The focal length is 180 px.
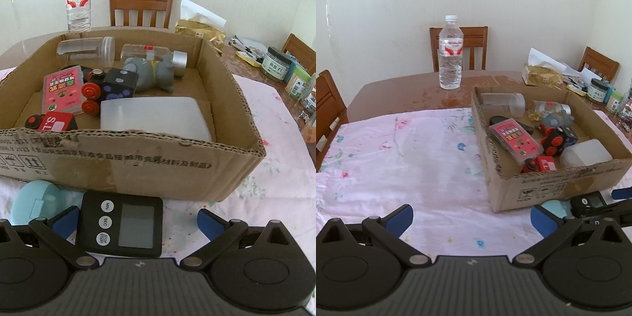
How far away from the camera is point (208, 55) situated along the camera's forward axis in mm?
230

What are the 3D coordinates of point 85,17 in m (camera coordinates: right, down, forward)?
(-0.165, -0.353, 0.319)

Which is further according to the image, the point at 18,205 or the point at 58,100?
the point at 58,100

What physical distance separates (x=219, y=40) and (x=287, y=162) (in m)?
0.337

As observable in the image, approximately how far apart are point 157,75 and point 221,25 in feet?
0.955

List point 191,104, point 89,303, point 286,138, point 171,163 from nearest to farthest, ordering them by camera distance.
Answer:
point 89,303, point 171,163, point 191,104, point 286,138

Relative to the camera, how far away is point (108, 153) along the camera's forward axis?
101 mm

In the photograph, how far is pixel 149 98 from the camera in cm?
14.8

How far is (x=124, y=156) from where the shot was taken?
10.3cm

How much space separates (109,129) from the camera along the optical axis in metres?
0.126

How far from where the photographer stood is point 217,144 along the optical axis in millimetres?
97

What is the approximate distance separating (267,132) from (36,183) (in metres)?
0.295

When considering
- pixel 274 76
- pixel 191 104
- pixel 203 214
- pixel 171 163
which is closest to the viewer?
pixel 171 163

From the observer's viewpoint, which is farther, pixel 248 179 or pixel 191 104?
pixel 248 179

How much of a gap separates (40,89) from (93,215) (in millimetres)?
209

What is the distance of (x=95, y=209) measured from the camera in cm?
13.6

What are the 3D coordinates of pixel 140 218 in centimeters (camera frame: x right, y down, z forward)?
(-1.4, 4.8, 13.8)

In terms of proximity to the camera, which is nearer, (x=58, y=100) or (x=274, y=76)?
(x=58, y=100)

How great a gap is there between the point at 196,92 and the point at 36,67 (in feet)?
0.759

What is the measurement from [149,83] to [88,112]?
8.1 cm

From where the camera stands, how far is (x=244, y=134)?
0.414ft

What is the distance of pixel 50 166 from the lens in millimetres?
116

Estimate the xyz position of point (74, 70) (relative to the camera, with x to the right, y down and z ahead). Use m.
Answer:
(-0.108, -0.119, 0.203)
